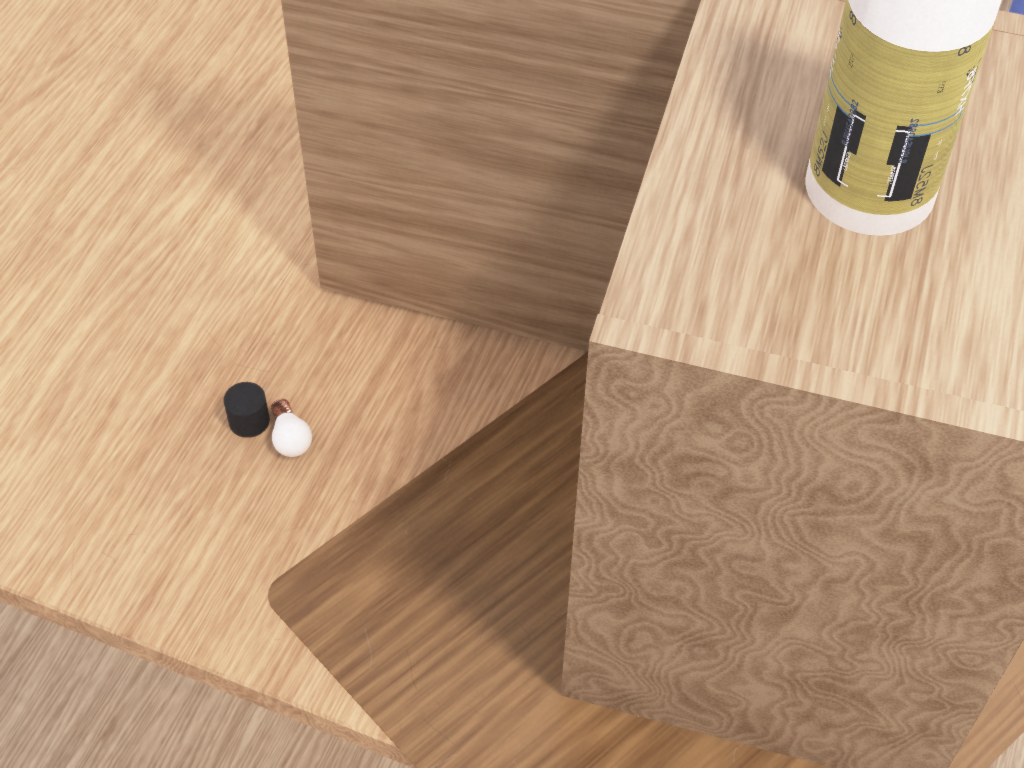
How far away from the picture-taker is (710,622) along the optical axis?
0.921 metres

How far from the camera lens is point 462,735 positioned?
1.037 metres

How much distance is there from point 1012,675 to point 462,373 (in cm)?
44.7

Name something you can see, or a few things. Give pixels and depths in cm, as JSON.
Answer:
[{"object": "bulb", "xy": [289, 430], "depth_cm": 114.4}]

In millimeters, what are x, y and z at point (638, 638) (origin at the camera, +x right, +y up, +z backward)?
(76, -153, -961)

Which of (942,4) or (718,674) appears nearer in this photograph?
(942,4)

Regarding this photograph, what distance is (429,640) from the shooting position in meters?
1.077

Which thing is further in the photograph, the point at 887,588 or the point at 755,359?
the point at 887,588

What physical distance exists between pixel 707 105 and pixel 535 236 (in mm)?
308

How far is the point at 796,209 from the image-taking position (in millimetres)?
794

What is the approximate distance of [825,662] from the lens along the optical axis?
0.921 meters

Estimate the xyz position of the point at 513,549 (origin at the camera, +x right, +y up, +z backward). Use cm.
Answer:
(0.1, -11.6, -111.9)

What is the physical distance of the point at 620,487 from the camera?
835 millimetres

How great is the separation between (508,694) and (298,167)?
1.665 feet

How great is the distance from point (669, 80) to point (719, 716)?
0.399 meters

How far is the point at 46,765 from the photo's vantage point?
2.009 m

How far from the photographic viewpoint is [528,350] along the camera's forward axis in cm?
122.4

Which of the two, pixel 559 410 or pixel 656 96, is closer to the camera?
pixel 656 96
